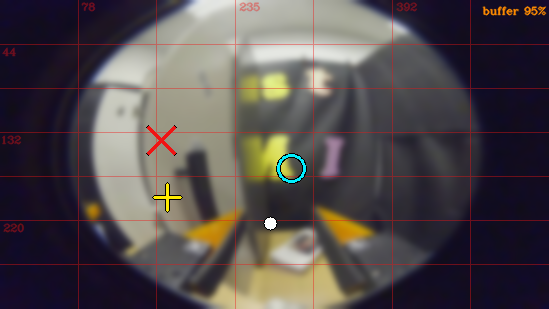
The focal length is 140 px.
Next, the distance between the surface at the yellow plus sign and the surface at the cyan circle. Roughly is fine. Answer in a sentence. Measured point to point, the surface at the yellow plus sign and the surface at the cyan circle are 80 cm apart.
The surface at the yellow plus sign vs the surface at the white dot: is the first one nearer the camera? Yes
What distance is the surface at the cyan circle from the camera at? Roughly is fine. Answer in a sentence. The distance from the camera to the surface at the cyan circle is 87 cm.
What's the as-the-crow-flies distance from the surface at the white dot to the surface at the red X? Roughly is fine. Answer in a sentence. From the surface at the white dot to the surface at the red X it is 99 cm.
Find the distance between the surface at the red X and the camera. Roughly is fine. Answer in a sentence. Relative to the camera, the surface at the red X sits at a depth of 11 cm.
